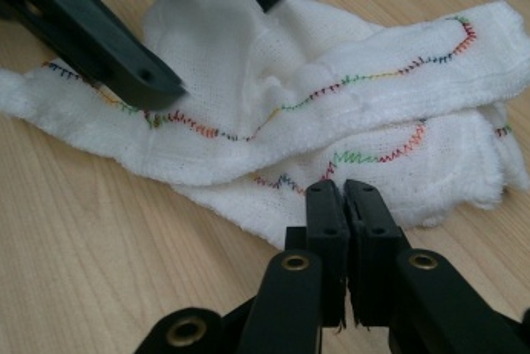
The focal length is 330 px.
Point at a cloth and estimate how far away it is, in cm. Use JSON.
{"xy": [336, 97], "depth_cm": 11.2}
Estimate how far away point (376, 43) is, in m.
0.135
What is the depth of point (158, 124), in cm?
14.7
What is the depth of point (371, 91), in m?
0.110
